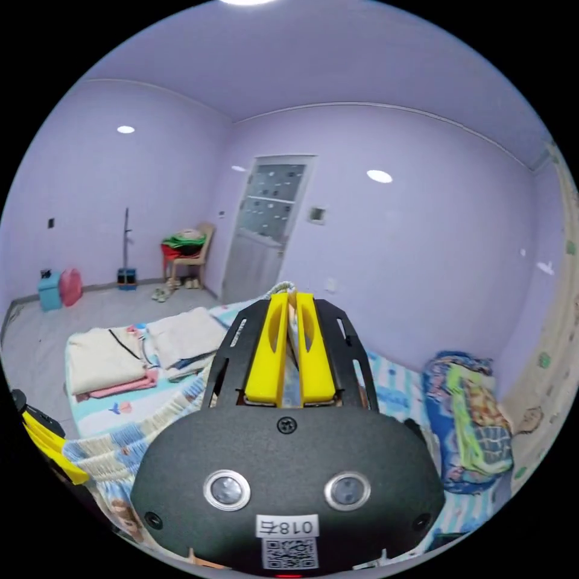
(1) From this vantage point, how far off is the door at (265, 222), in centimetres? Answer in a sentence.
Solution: The camera is 166 centimetres from the door at (265, 222).
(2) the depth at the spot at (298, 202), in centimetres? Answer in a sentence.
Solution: It's roughly 144 centimetres from the lens.
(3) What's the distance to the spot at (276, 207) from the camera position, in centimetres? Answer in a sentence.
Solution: The spot at (276, 207) sits about 158 centimetres away.
